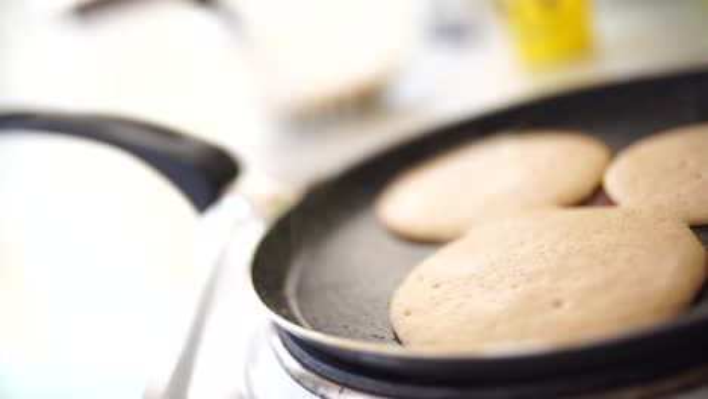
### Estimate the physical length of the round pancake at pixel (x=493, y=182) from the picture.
About 100 mm

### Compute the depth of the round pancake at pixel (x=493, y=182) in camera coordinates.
About 509 mm

